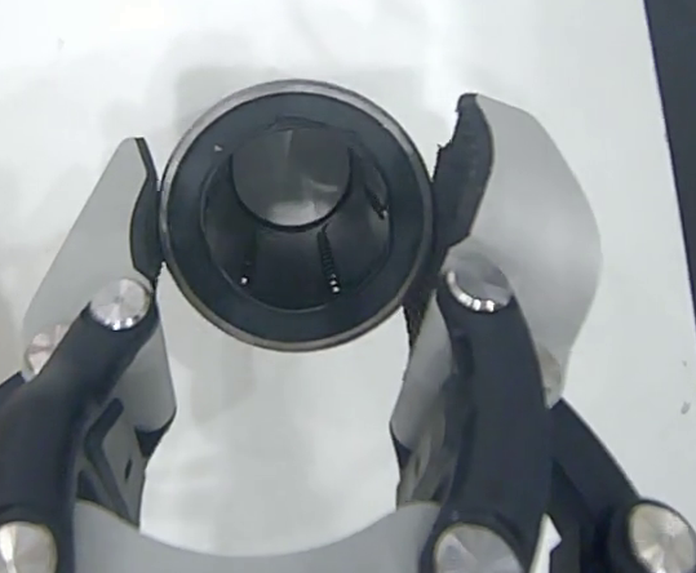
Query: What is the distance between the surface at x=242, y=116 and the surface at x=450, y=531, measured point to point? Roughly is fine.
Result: 7 centimetres
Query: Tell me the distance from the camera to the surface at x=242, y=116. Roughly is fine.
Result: 10 centimetres
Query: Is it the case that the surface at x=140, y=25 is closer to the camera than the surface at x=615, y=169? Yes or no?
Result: yes
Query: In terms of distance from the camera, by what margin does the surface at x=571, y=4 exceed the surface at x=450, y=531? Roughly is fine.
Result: 10 centimetres
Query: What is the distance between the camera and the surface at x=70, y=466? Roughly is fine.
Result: 7 centimetres
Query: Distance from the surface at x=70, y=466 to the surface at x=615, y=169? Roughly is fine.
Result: 17 centimetres
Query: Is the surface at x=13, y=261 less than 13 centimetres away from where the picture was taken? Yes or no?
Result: no
